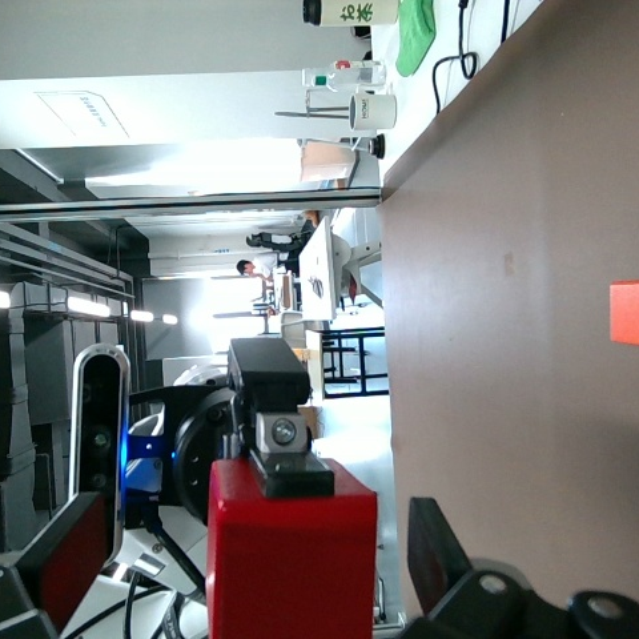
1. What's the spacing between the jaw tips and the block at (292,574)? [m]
approx 0.023 meters
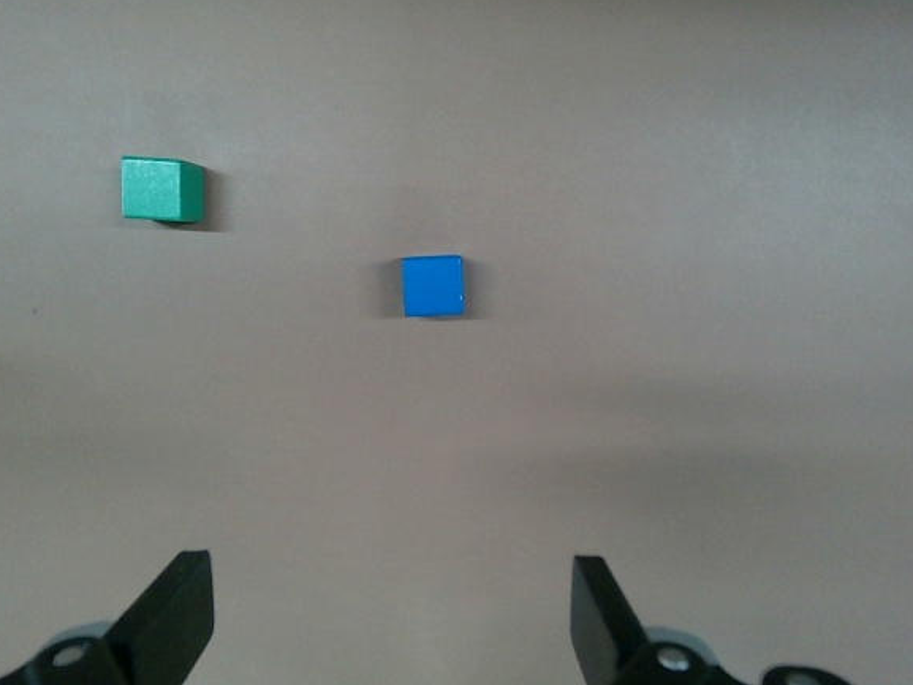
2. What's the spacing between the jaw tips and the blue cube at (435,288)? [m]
approx 0.365 meters
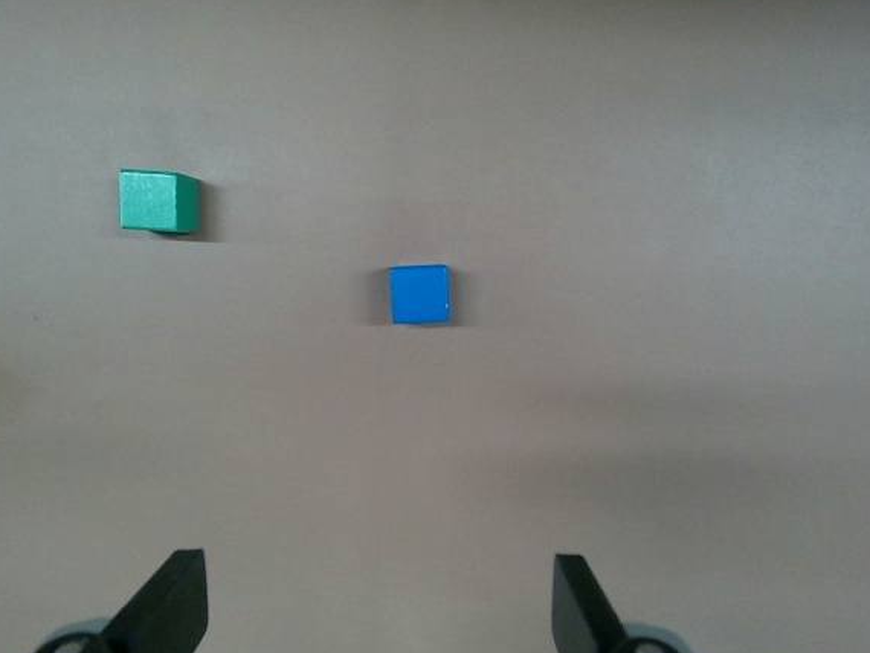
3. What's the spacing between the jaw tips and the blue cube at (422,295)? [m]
approx 0.366 meters
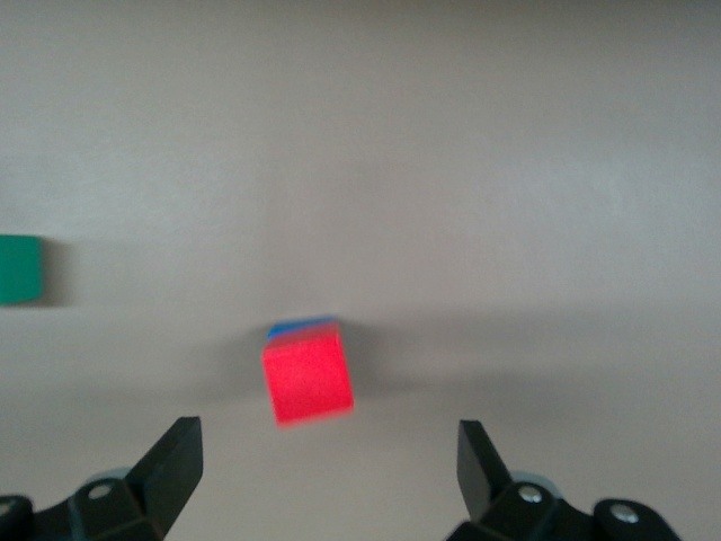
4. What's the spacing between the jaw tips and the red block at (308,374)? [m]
approx 0.105 meters
